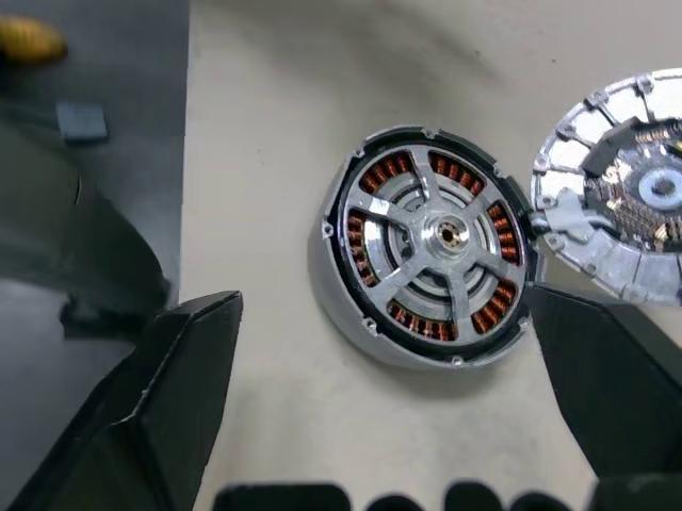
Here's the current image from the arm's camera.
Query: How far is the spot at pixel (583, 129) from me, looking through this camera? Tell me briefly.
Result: Roughly 172 mm from the viewpoint.
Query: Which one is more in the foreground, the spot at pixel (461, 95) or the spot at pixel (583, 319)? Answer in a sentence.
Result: The spot at pixel (583, 319) is closer to the camera.
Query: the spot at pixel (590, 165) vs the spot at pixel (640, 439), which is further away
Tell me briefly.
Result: The spot at pixel (590, 165), by depth.
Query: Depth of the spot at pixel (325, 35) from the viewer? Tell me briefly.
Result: Approximately 211 mm.
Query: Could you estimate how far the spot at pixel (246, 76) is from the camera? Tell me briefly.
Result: Close to 191 mm.
